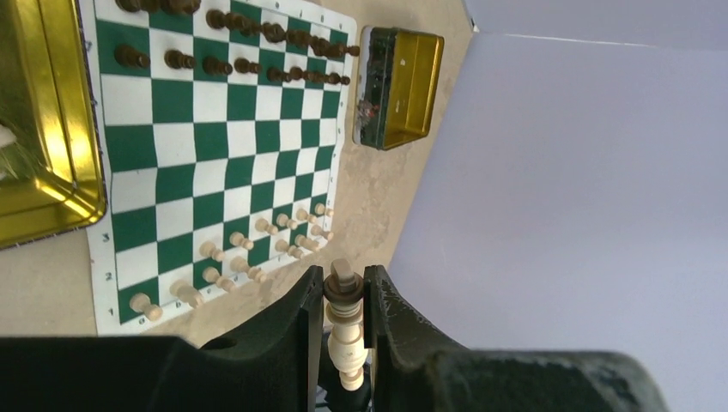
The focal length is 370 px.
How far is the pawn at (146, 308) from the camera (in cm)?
34.8
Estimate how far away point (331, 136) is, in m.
0.518
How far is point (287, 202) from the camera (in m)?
0.487
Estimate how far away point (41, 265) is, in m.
0.272
